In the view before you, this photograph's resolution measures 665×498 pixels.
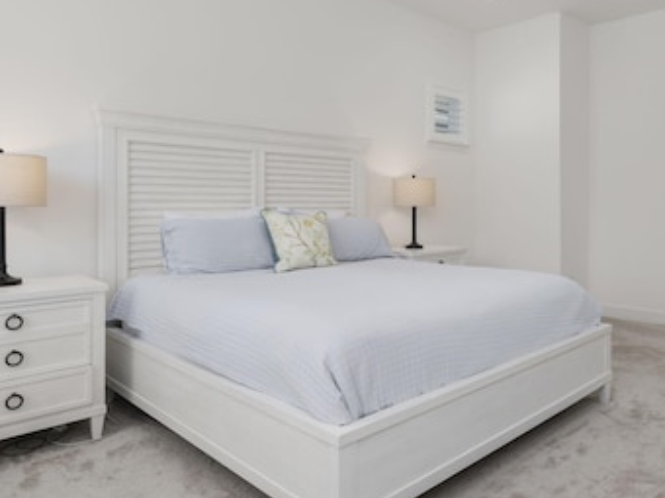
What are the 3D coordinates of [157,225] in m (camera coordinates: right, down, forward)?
(-0.99, -0.15, 3.39)

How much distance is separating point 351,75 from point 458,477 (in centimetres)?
309

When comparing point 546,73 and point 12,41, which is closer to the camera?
point 12,41

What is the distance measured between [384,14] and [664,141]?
2.66 metres

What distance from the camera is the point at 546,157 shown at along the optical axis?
467 cm

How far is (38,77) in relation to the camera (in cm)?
299

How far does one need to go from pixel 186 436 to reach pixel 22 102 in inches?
73.0

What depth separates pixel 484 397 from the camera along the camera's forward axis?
6.88 ft

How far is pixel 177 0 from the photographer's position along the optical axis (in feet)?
11.2

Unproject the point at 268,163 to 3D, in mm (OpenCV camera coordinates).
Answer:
(-412, -598, 3843)

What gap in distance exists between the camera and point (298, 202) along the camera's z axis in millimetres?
3999

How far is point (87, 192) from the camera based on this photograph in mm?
3180

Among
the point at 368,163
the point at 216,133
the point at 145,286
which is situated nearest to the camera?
the point at 145,286

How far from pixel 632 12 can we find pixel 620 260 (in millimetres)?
2245

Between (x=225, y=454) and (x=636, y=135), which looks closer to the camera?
(x=225, y=454)

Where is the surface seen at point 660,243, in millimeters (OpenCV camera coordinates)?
(2868, -49, 4529)

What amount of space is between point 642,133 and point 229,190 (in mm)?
3599

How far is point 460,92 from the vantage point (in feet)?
16.7

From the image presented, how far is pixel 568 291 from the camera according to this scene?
266 cm

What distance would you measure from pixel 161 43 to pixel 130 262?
1.30 meters

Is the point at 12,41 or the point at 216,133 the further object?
the point at 216,133

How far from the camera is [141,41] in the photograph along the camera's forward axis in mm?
3309

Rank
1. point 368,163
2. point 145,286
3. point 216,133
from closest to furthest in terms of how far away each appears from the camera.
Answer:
1. point 145,286
2. point 216,133
3. point 368,163
